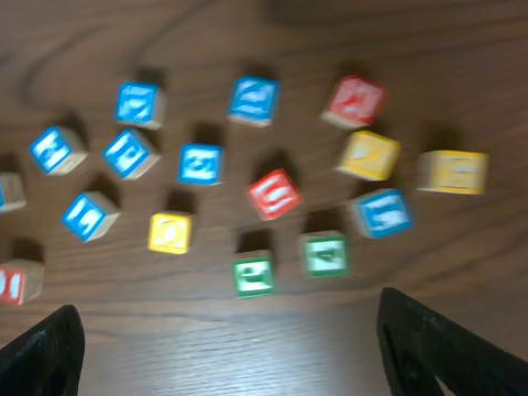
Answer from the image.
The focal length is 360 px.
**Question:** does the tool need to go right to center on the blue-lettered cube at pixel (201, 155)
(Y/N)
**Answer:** N

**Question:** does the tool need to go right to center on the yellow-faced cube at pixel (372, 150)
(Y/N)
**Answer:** Y

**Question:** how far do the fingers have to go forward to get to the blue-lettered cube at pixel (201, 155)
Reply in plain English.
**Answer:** Depth-wise, along the approach, the blue-lettered cube at pixel (201, 155) lies in front of the fingers by 0.201 meters.

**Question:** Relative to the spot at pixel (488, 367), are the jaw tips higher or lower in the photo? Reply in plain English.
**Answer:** In the photo, the jaw tips appear higher than the spot at pixel (488, 367).

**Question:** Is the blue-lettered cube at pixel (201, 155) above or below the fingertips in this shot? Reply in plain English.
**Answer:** In the shot, the blue-lettered cube at pixel (201, 155) is above the fingertips.

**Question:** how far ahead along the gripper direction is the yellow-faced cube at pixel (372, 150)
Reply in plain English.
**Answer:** Along the tool axis, the yellow-faced cube at pixel (372, 150) sits beyond the tool tip by 0.187 meters.

